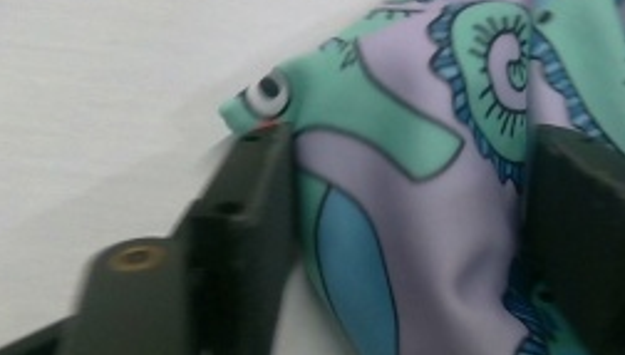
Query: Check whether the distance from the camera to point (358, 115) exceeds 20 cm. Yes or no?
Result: No
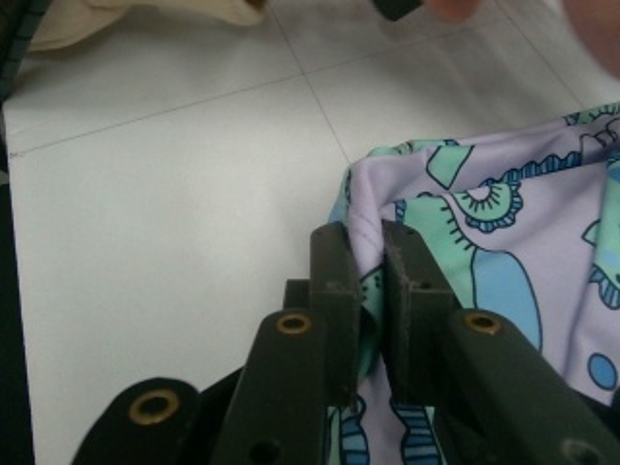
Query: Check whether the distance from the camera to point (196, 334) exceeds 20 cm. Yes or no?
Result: No
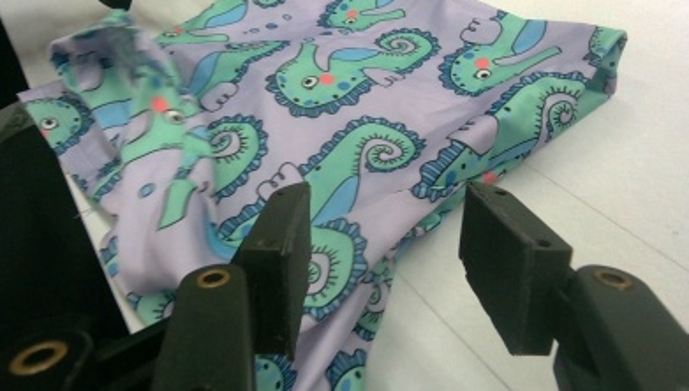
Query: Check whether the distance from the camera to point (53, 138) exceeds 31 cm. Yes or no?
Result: No
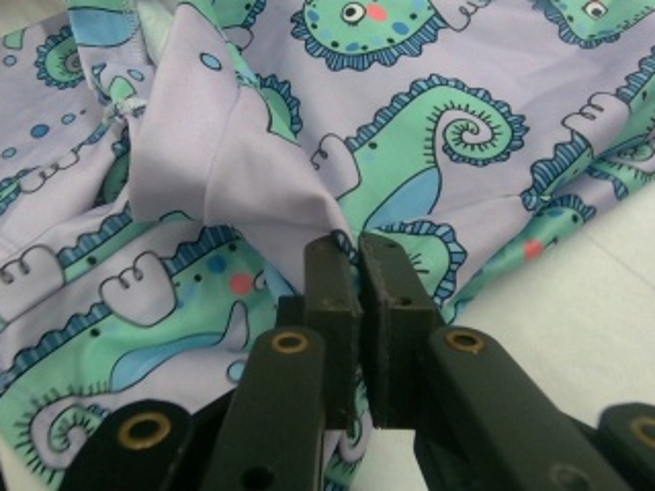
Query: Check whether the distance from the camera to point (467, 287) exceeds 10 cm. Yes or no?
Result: Yes
